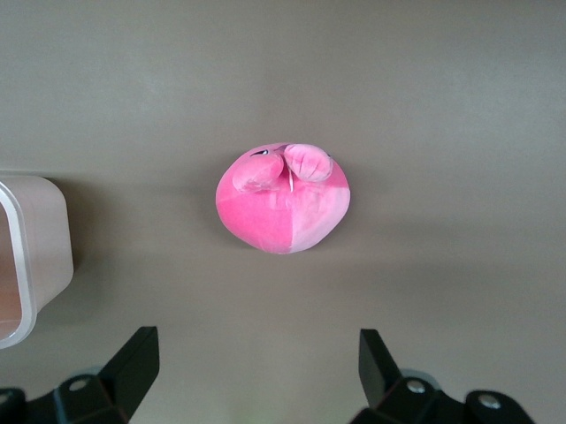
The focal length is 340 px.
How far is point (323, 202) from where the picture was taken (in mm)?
423

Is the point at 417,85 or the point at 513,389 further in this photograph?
the point at 513,389

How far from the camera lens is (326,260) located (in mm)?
572

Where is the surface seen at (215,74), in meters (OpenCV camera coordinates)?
(-0.104, -0.208, 0.510)

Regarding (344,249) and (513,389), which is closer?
(344,249)

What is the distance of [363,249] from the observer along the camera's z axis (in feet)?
1.87

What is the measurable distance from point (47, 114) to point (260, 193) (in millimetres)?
376

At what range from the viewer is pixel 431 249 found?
56.9 centimetres

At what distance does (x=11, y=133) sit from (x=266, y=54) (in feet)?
1.35

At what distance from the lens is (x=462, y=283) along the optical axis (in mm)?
582

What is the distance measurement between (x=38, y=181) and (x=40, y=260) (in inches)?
4.94

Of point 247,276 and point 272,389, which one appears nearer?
point 247,276

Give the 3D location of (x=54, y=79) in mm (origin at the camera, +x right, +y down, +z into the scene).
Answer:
(-347, -201, 509)

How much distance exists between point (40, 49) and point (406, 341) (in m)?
0.75

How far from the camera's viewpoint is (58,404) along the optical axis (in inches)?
3.92

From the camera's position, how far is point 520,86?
0.52m

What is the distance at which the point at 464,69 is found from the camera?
51.0 cm

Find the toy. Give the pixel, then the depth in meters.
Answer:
[283, 203], 0.402 meters
